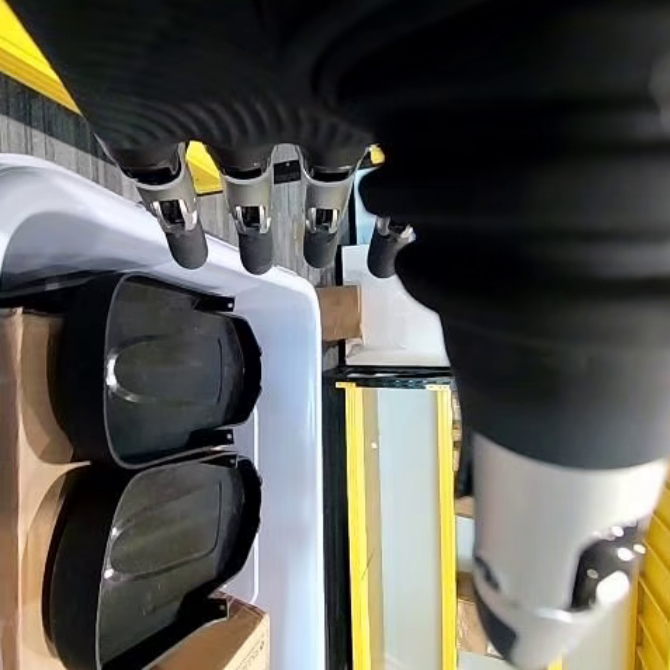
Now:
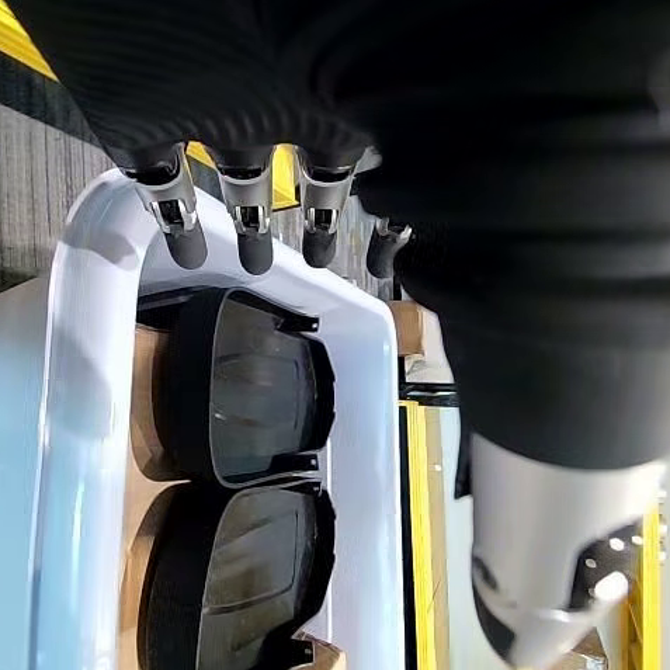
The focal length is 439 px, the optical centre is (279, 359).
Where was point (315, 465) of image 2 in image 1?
[230, 439]
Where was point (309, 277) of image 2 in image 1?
[215, 262]
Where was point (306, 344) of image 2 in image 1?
[230, 323]
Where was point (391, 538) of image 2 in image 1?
[312, 510]
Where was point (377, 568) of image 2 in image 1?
[299, 538]
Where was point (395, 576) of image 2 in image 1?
[315, 545]
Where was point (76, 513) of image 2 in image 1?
out of view
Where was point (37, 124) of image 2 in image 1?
out of view
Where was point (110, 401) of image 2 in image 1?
out of view
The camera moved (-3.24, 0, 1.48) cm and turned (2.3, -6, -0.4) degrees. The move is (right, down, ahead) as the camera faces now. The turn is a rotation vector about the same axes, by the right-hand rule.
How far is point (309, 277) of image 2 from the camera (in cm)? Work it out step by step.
In image 1: (215, 262)
Lens distortion: small
With the camera's turn undone = (215, 262) rotated by (-2.3, 6, 0.4) degrees = (262, 281)
Parallax in x = 262 - 309 = -47 px
Pixels from centre = 262 - 279 = -17 px
Depth = (focal length × move right - pixels from centre × move ahead) / parallax = (439 × (-3.24) - (-17) × 1.48) / (-47) = (-1422.36 - (-25.16)) / (-47) = -1397.2 / (-47) = 29.7 cm
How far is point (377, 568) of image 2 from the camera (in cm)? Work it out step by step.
In image 1: (299, 538)
Lens distortion: small
With the camera's turn undone = (299, 538) rotated by (-2.3, 6, 0.4) degrees = (345, 561)
Parallax in x = 345 - 377 = -32 px
Pixels from centre = 345 - 279 = 66 px
Depth = (focal length × move right - pixels from centre × move ahead) / parallax = (439 × (-3.24) - 66 × 1.48) / (-32) = (-1422.36 - 97.68) / (-32) = -1520.04 / (-32) = 47.5 cm
